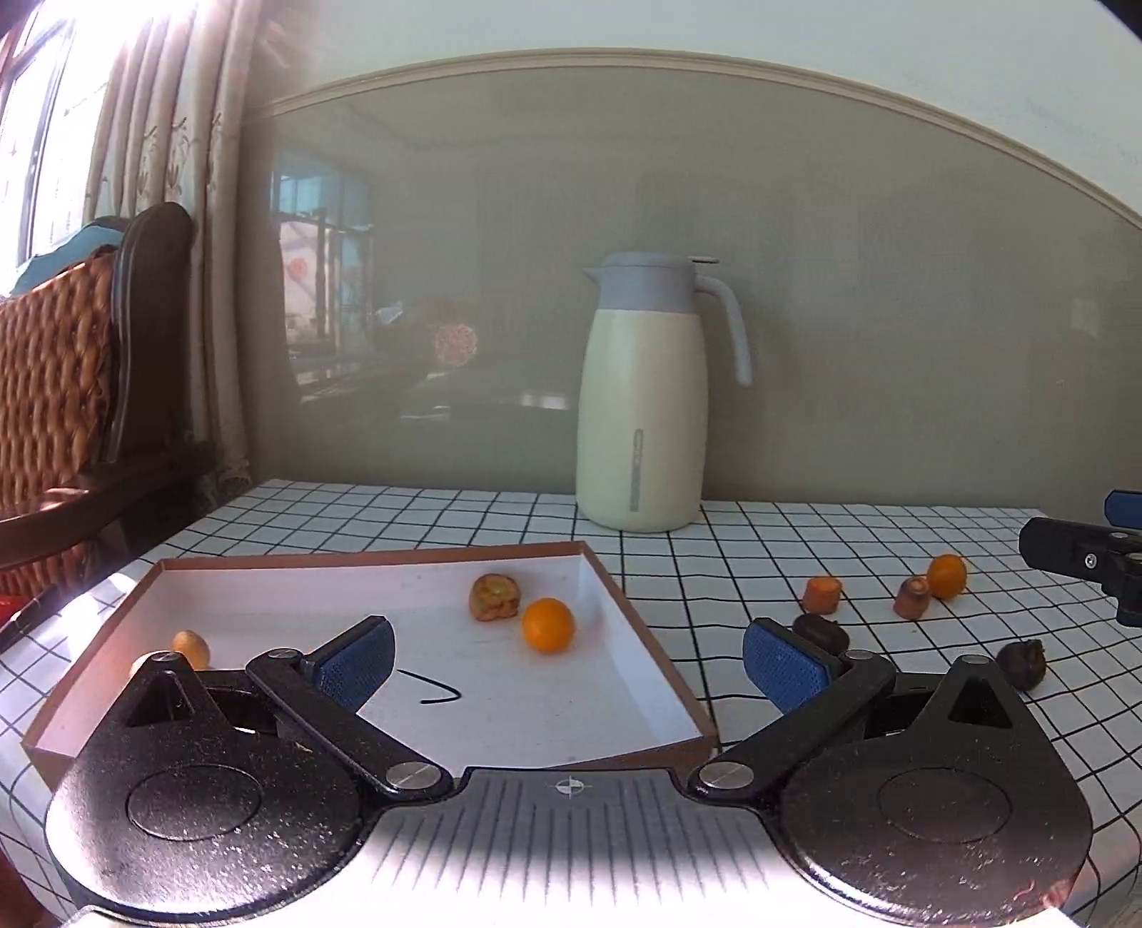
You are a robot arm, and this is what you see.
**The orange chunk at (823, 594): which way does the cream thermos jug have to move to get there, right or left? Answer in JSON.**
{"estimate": "right"}

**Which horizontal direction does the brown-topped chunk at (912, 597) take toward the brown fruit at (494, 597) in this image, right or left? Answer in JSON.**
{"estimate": "left"}

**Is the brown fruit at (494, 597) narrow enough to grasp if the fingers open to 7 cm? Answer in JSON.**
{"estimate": true}

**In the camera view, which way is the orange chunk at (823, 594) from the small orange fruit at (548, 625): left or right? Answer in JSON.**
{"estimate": "right"}

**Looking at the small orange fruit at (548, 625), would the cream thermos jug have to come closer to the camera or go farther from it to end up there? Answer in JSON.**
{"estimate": "closer"}

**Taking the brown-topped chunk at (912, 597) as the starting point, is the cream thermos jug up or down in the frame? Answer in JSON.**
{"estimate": "up"}

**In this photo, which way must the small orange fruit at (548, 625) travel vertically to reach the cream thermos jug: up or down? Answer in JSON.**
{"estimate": "up"}

